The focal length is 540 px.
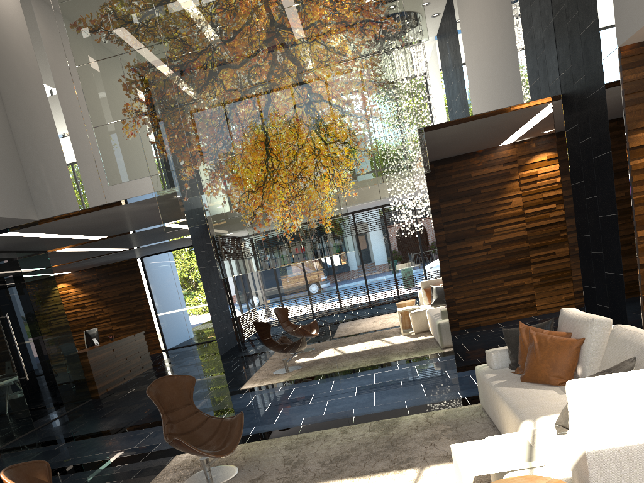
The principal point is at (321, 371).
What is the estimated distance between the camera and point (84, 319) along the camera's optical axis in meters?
16.0

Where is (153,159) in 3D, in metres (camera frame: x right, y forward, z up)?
(-1.68, 5.40, 2.11)

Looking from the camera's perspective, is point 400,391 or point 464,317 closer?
point 400,391

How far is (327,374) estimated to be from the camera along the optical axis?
6.66 meters

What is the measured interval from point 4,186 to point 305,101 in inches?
140

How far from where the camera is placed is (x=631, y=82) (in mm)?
4470

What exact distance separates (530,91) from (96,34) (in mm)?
4426

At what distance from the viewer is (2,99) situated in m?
6.31

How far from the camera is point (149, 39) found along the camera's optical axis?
16.9ft

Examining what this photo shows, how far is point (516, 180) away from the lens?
8696 mm

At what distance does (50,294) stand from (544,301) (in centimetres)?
851

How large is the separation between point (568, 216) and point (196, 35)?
14.4 ft

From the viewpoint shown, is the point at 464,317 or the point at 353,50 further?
the point at 464,317

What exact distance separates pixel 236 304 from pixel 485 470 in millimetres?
4499

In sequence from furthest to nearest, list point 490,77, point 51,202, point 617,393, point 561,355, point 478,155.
point 478,155 → point 51,202 → point 490,77 → point 561,355 → point 617,393

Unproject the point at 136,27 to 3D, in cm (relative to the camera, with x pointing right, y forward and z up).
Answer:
(-176, 515, 327)

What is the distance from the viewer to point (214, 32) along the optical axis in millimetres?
5094

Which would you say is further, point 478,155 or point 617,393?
point 478,155

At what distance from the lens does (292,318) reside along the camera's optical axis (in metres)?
6.55

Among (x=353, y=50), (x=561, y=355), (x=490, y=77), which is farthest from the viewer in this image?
(x=490, y=77)

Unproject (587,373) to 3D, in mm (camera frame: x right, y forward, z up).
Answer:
(1844, 3772, -15)

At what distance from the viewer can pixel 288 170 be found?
5300 mm

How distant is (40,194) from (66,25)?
199cm
